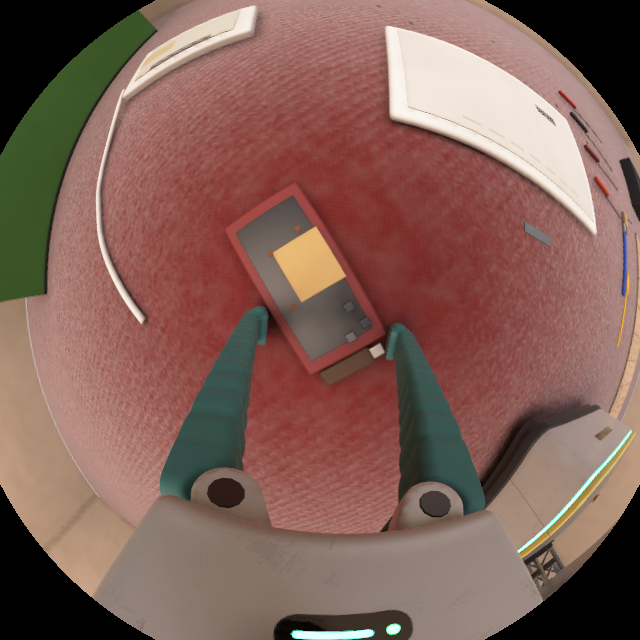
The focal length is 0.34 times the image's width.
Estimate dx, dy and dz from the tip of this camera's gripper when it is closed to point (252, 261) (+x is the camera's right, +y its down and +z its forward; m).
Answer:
(-0.107, -0.099, -0.014)

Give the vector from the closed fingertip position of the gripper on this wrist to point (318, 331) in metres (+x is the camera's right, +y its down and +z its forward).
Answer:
(-0.013, 0.000, -0.003)

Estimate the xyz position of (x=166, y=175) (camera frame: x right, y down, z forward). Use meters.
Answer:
(-0.299, -0.282, 0.280)

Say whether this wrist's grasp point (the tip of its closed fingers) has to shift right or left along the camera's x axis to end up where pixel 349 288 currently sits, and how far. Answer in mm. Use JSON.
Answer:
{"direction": "right", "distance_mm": 28}

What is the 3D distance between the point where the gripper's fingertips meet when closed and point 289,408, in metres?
0.149

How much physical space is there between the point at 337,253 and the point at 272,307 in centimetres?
11.7

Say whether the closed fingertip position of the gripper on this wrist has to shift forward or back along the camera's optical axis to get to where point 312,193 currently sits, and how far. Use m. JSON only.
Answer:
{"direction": "back", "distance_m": 0.024}

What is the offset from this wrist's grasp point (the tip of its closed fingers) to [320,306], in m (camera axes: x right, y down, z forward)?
(-0.010, -0.034, -0.009)

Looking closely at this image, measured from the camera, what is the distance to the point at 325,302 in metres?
0.292

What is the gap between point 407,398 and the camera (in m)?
0.118

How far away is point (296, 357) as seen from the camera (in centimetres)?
32.1

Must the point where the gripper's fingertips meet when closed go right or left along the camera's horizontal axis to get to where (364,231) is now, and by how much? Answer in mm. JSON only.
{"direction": "right", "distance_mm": 52}

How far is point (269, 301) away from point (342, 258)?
11.7 cm

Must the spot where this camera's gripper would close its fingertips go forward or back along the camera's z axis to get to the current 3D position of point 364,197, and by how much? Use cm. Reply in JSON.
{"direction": "back", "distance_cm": 2.8}

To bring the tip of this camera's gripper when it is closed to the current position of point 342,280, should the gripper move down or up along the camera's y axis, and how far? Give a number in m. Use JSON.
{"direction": "up", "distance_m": 0.069}

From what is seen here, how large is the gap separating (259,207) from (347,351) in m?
0.245

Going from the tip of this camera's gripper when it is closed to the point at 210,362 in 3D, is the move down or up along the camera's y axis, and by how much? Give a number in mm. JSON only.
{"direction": "down", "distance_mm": 57}

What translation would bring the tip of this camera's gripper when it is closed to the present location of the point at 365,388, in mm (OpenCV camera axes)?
(60, 91, 21)

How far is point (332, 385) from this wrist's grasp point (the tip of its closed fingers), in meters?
0.089

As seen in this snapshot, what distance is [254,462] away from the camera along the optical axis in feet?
1.212
